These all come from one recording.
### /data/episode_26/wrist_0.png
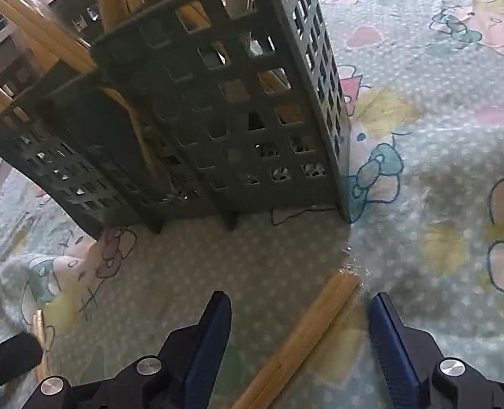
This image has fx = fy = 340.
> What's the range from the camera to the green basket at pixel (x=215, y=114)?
Approx. 4.6 in.
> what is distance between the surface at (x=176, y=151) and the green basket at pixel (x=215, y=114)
Approx. 1.1 in.
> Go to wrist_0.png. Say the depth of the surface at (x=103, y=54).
Approx. 3.9 in.
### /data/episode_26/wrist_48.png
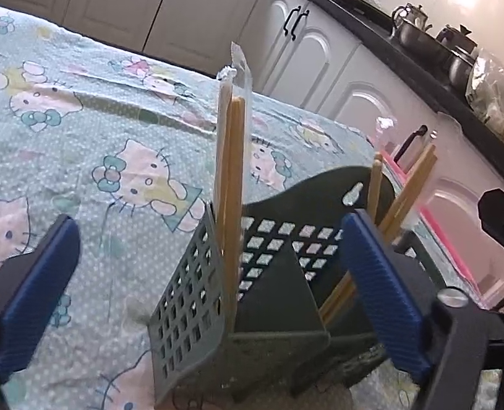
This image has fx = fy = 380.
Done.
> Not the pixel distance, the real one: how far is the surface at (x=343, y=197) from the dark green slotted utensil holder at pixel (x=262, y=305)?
Approx. 3.4 in.
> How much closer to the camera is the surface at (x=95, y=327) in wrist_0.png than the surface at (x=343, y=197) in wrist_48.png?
2.4 in.
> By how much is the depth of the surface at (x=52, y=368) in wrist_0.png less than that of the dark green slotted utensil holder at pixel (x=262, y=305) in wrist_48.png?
3.4 in.
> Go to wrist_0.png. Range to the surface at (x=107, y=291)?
Approx. 7.0 in.
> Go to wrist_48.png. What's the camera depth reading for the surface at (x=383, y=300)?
Approx. 3.8 in.
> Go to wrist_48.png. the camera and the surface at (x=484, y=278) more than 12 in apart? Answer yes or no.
Yes.
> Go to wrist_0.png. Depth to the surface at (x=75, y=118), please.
Approx. 5.1 in.
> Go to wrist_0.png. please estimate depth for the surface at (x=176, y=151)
Approx. 5.3 in.
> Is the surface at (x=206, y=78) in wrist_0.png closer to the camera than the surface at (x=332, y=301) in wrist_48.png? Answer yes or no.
Yes.
